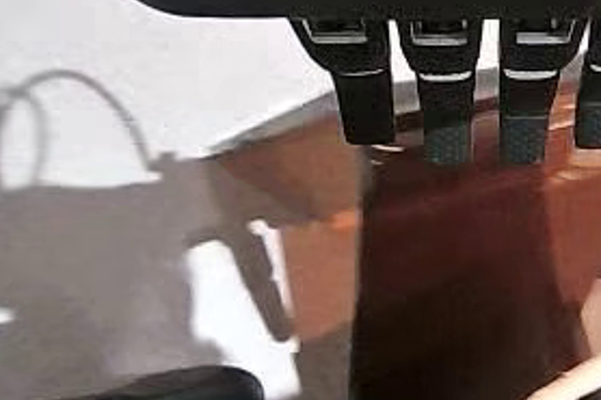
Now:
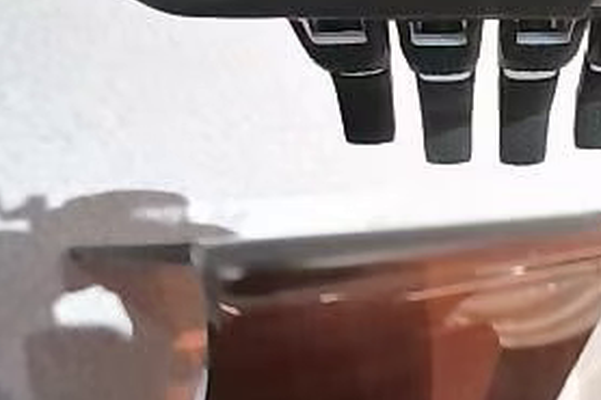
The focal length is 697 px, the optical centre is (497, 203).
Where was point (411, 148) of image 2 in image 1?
hidden
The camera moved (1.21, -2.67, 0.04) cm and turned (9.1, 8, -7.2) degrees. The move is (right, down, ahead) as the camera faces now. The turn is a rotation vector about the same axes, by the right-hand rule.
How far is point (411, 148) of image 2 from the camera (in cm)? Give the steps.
Match in image 1: hidden, so can't triangulate
Depth by eye ≈ 79.4 cm
